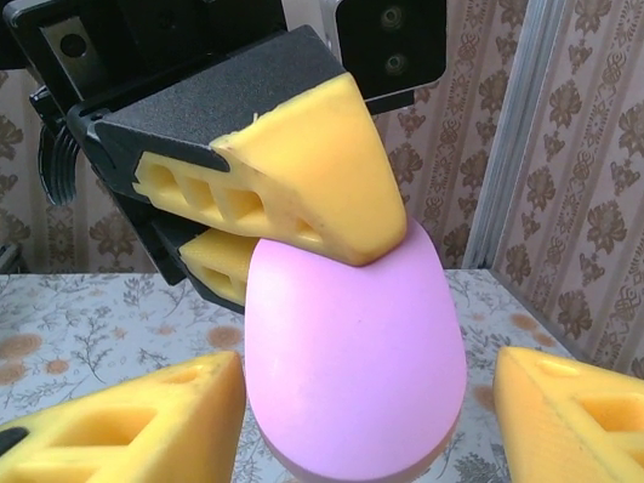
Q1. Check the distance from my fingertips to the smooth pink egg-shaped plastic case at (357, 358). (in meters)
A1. 0.013 meters

